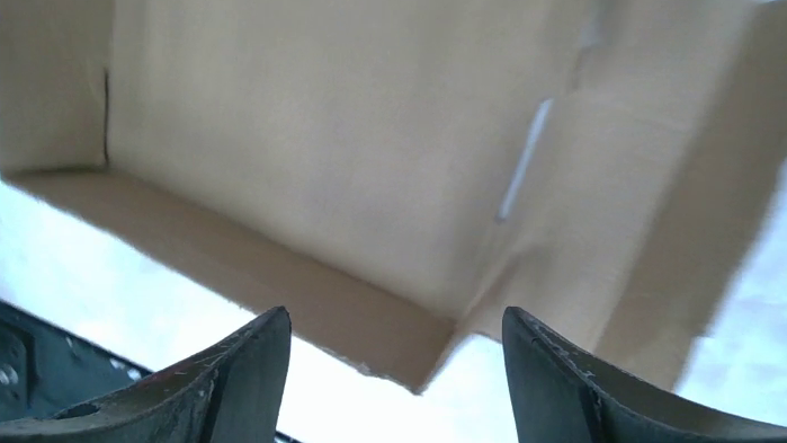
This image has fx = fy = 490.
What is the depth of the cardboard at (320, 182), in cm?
24.3
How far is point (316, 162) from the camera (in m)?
0.27
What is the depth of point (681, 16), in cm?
19.7
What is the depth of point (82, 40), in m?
0.27
